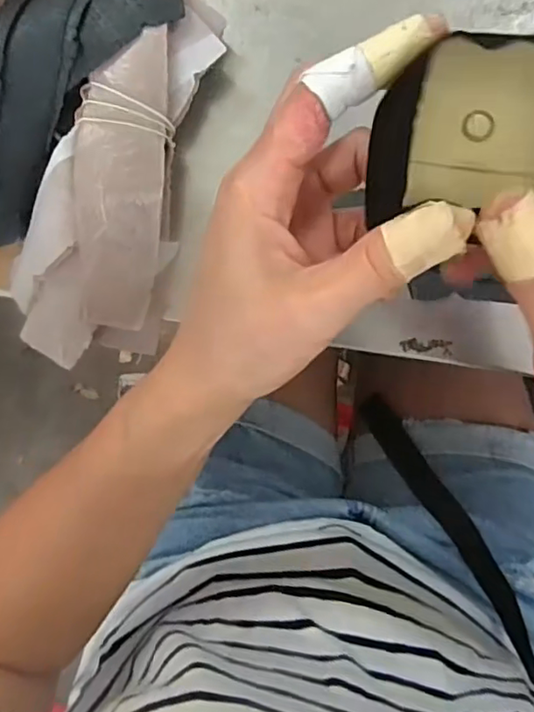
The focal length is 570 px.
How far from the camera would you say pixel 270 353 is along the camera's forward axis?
0.628 feet

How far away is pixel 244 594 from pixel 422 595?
108 mm

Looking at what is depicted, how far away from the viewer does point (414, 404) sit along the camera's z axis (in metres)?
0.500

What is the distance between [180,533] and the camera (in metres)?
0.433

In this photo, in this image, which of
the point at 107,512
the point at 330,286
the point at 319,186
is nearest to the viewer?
the point at 330,286

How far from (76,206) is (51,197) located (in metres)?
0.020

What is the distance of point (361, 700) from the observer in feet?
0.877

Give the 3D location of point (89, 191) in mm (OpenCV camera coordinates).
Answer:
(-91, -85, 278)

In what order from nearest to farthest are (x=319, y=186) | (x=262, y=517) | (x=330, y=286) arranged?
(x=330, y=286) → (x=319, y=186) → (x=262, y=517)

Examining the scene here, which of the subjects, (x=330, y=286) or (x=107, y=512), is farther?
(x=107, y=512)

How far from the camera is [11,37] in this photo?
0.868ft

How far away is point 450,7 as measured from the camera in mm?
306

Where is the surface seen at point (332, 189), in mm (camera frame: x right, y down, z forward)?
(25, -65, 216)

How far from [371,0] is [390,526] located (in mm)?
346

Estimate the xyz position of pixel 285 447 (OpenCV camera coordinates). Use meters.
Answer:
(0.013, 0.067, 0.472)

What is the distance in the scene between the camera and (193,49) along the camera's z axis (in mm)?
284

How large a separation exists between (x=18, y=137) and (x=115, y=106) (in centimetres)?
5.6

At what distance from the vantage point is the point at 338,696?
263 mm

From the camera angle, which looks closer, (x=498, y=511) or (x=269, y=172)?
(x=269, y=172)

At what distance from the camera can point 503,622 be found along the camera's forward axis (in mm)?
400

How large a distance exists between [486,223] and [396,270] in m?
0.028

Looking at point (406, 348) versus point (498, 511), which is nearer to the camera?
point (406, 348)

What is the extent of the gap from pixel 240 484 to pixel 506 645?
0.188 m
